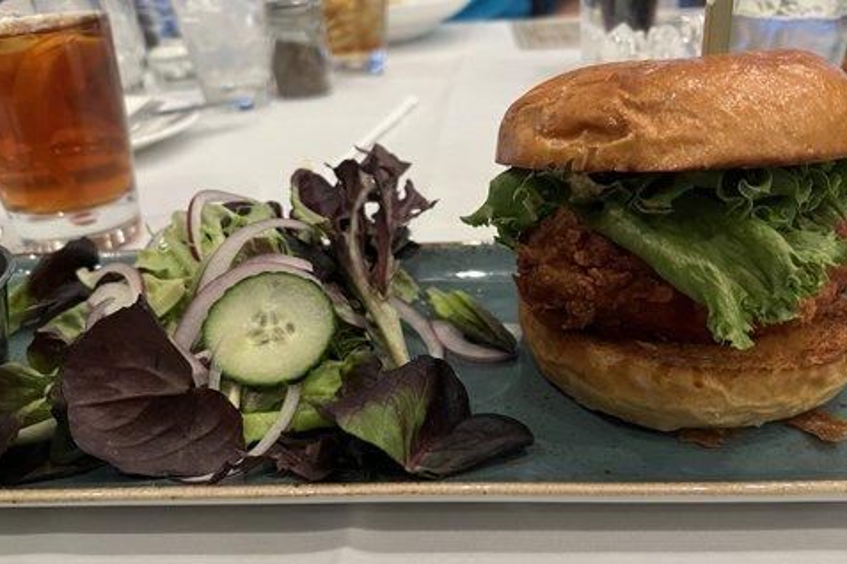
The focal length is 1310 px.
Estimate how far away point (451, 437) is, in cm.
37.0
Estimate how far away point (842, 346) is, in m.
0.39
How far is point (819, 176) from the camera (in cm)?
38.7
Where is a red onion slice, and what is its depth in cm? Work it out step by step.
Position in the image: (215, 295)
Edges: (174, 332), (299, 268)
Apparent size = √((299 - 174)² + (332 - 268)²) = 140 px
Physical size ≈ 4.5 cm
Distance = focal length × physical size / apparent size = 1310 × 4.5 / 140 = 42.1 cm
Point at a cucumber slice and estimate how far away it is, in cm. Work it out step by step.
Position in the image: (269, 329)
Edges: (206, 348), (332, 309)
Apparent size = √((332 - 206)² + (348 - 309)²) = 132 px
Physical size ≈ 4.1 cm
Distance = focal length × physical size / apparent size = 1310 × 4.1 / 132 = 40.7 cm
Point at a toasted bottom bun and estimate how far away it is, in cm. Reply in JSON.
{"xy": [704, 373], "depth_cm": 38.1}
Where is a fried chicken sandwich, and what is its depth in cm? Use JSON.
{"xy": [689, 233], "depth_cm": 38.0}
